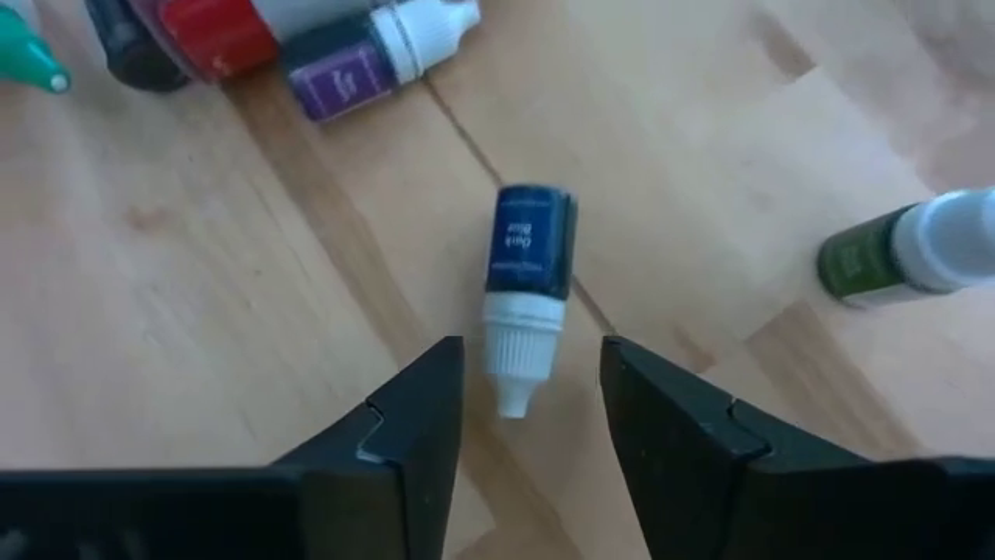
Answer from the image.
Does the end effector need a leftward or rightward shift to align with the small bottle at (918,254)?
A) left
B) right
B) right

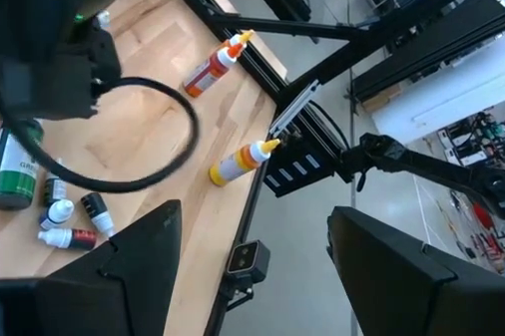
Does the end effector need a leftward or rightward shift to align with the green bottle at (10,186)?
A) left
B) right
A) left

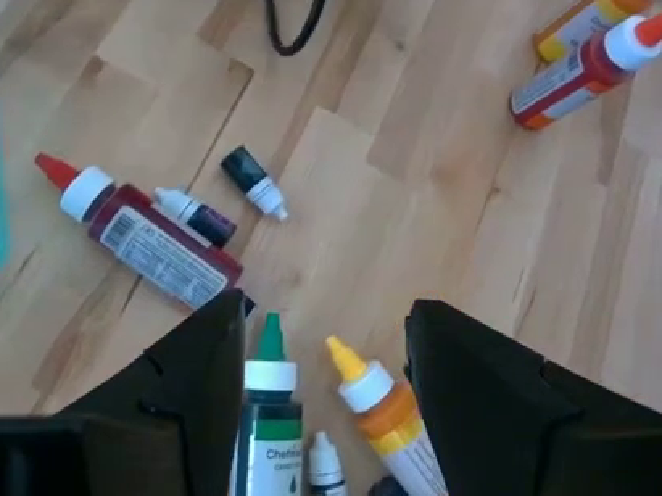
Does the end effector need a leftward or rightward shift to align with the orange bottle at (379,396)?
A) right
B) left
A) right

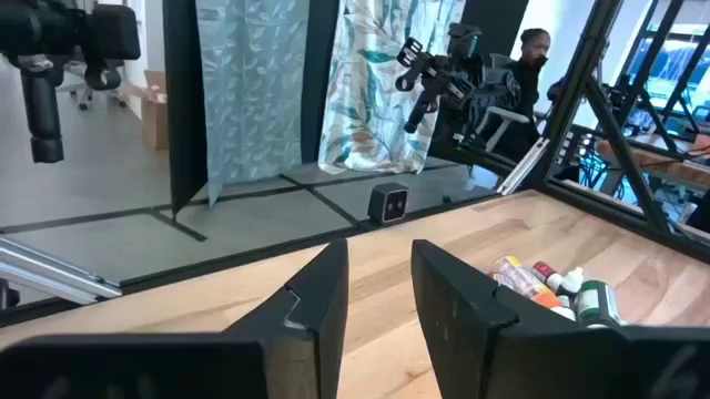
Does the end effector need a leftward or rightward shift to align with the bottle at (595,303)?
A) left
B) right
B) right

